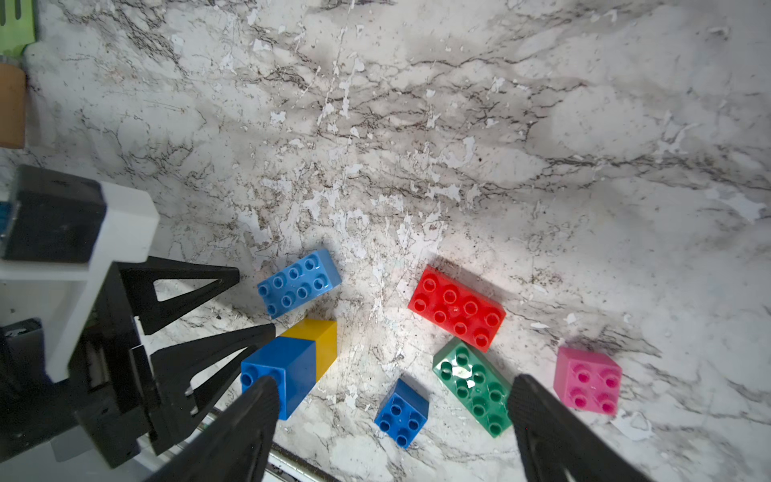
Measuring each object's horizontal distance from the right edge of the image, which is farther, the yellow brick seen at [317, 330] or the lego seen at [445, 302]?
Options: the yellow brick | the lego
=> the yellow brick
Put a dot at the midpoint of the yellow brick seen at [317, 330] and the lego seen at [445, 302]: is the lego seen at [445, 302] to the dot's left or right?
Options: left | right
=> right
